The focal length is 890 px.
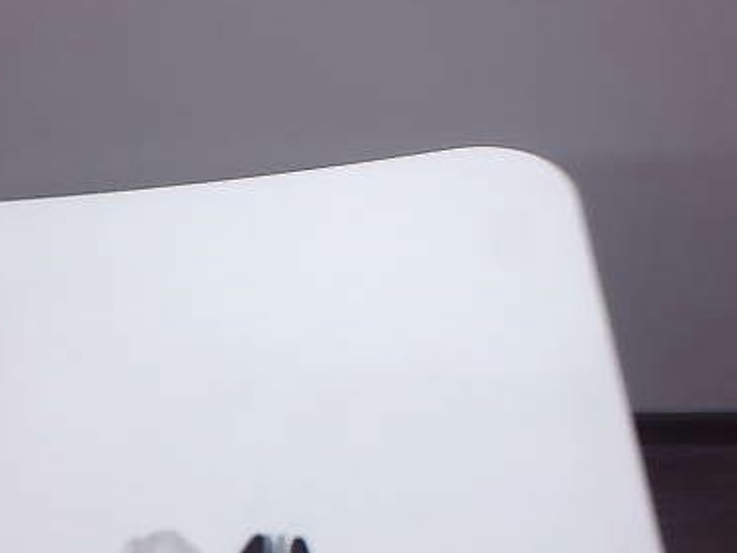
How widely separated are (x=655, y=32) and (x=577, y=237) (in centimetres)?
39.2

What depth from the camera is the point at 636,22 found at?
74.3cm

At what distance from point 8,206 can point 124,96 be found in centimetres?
35.3

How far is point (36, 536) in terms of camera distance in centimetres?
33.6

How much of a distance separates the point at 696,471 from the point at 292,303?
34.30 inches

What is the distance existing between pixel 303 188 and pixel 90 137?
450mm

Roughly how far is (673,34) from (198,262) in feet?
1.653

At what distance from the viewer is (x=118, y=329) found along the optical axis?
1.357ft

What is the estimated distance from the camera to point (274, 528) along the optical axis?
331 mm

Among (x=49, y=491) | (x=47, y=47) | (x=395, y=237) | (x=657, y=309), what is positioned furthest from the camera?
(x=657, y=309)

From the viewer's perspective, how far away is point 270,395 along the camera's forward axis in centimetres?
37.8

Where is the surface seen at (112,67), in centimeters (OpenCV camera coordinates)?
(-23.3, -19.0, 79.4)

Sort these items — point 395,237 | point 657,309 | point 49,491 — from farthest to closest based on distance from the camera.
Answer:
point 657,309 → point 395,237 → point 49,491

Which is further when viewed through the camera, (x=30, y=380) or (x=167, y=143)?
(x=167, y=143)

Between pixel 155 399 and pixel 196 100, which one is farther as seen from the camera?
pixel 196 100

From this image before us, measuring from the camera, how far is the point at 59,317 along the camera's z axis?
0.422m

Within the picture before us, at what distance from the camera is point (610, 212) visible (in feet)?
2.920

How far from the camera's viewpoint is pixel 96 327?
41.6 cm

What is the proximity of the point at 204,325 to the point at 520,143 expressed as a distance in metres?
0.502

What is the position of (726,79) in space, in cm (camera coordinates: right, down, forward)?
(31.6, -17.5, 78.0)

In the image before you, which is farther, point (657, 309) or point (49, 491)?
point (657, 309)

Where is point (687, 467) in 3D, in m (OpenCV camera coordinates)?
(0.396, 0.236, 1.136)

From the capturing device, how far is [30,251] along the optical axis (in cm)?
46.1
